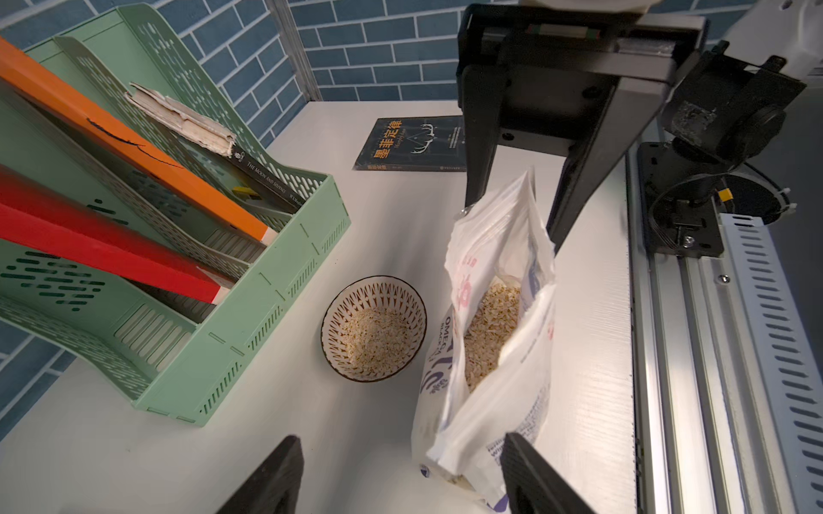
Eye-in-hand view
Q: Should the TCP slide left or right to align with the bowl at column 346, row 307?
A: left
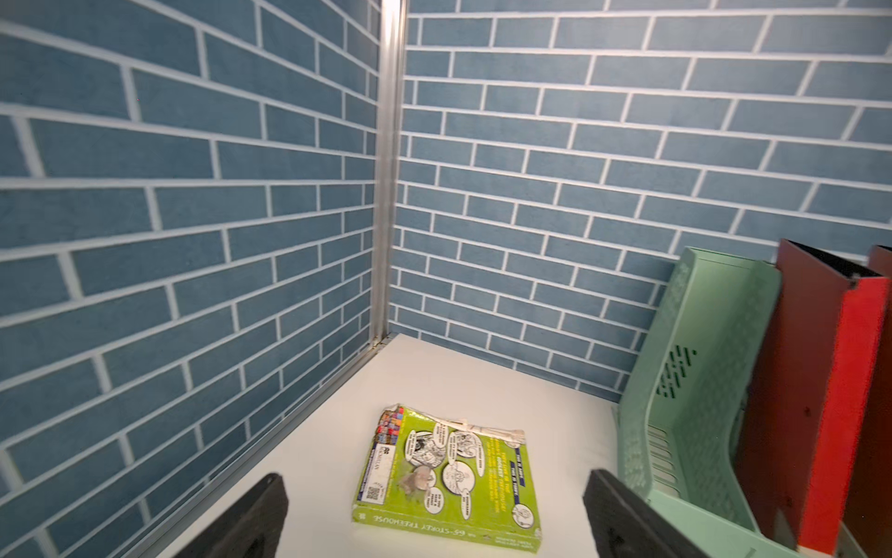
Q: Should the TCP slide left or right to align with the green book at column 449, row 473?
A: right
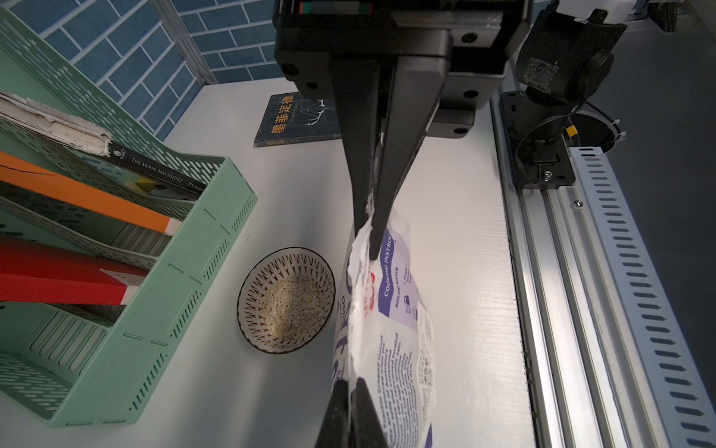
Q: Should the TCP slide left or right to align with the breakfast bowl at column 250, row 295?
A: left
